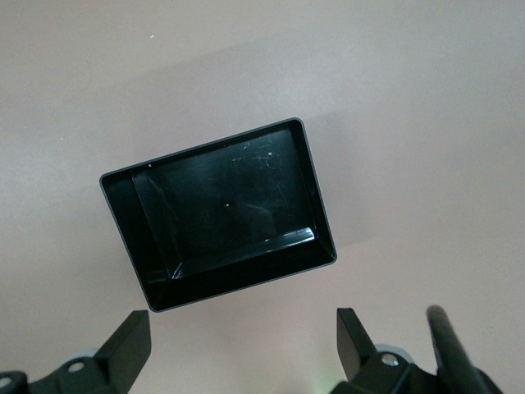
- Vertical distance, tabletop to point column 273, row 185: 20 mm
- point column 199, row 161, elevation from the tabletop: 25 mm
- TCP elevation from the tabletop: 421 mm
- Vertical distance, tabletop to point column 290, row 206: 20 mm
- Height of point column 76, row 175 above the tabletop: 0 mm
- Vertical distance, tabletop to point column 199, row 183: 25 mm
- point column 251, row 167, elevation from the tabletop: 21 mm
